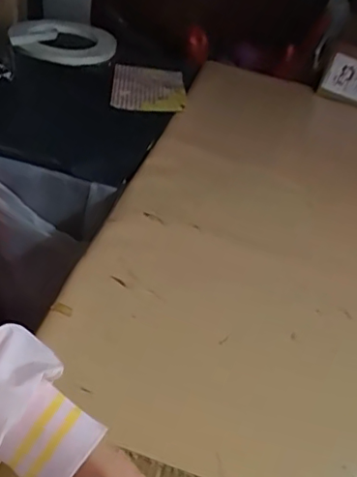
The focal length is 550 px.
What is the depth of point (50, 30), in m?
1.30
